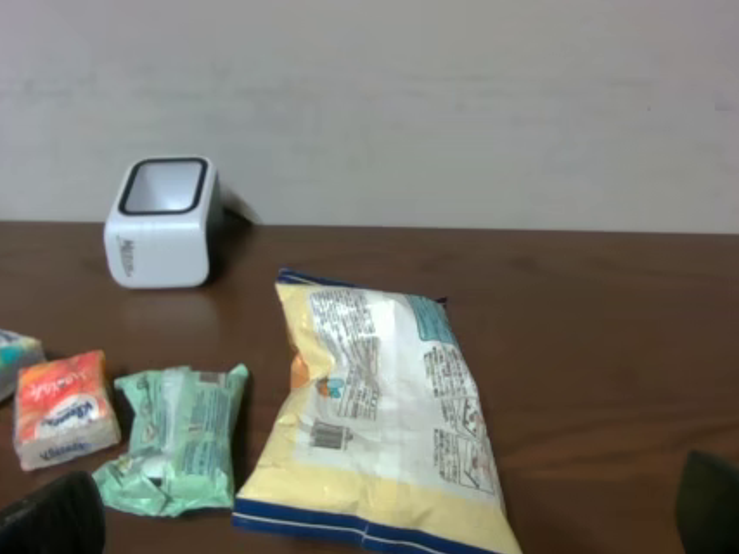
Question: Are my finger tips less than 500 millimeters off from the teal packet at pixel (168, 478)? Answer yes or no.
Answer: yes

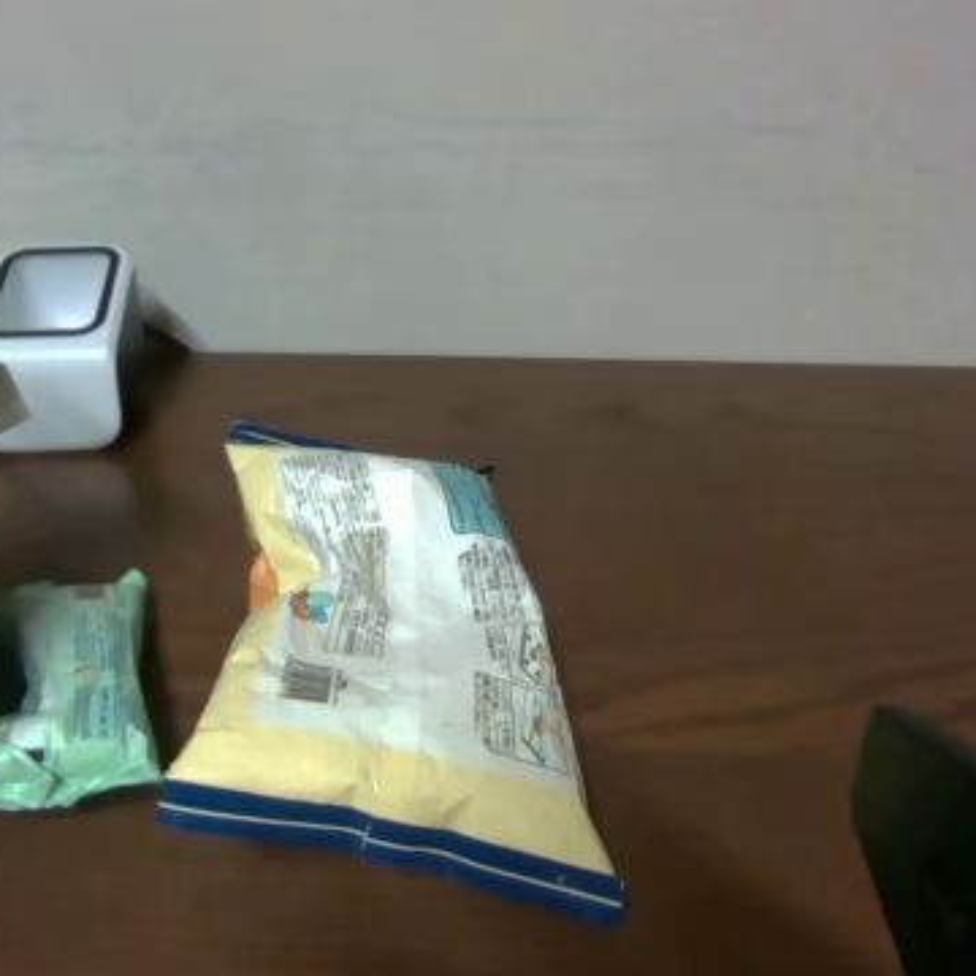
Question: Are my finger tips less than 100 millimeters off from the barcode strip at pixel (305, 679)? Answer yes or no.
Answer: no

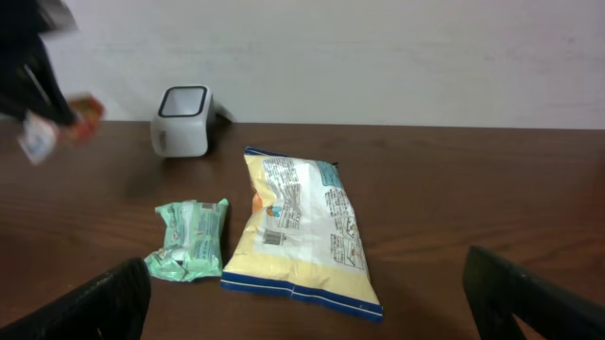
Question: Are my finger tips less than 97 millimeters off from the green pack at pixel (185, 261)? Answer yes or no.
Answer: no

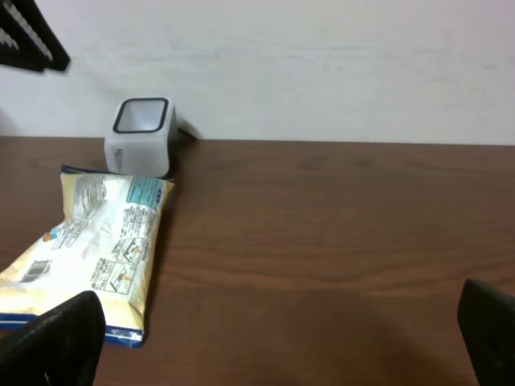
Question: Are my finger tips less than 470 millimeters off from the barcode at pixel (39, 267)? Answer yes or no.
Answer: yes

